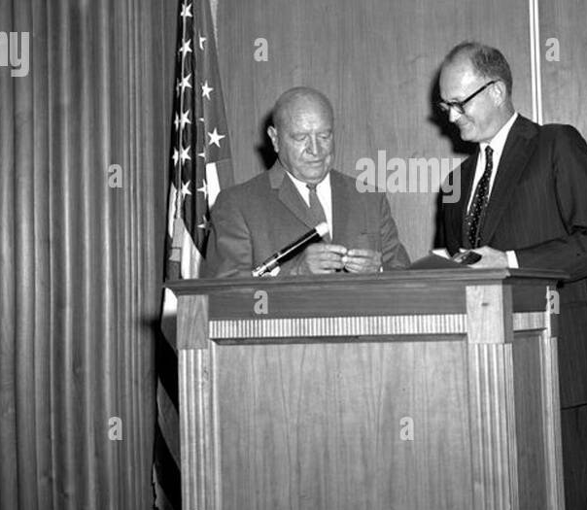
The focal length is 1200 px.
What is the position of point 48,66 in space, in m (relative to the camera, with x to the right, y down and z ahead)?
(-0.92, -0.71, 4.62)

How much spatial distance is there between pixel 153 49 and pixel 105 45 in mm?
218

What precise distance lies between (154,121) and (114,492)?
1.40 m

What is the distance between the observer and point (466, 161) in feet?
13.3

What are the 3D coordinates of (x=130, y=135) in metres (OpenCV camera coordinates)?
(-0.61, -0.45, 4.63)

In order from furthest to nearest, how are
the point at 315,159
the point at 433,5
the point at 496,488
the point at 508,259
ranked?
1. the point at 433,5
2. the point at 315,159
3. the point at 508,259
4. the point at 496,488

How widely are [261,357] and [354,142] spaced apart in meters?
2.05

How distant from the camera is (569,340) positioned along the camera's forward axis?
3288 mm

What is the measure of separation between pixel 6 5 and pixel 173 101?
0.72m

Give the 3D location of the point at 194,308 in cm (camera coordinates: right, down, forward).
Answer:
(-21, 12, 267)

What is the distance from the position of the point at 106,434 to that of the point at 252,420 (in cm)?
204

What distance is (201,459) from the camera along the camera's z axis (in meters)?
2.65

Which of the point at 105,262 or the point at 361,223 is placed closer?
the point at 361,223

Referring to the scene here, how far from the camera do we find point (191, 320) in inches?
105

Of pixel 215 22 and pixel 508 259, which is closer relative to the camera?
pixel 508 259

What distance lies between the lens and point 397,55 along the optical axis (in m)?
4.48

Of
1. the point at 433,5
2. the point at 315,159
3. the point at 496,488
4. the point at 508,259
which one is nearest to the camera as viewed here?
the point at 496,488

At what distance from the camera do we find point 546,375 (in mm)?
2816

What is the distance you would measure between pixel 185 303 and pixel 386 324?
0.47 m

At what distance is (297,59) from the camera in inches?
182

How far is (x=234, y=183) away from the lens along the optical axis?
4.67 metres

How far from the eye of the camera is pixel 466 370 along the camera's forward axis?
244 centimetres

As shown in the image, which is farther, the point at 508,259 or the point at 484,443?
the point at 508,259
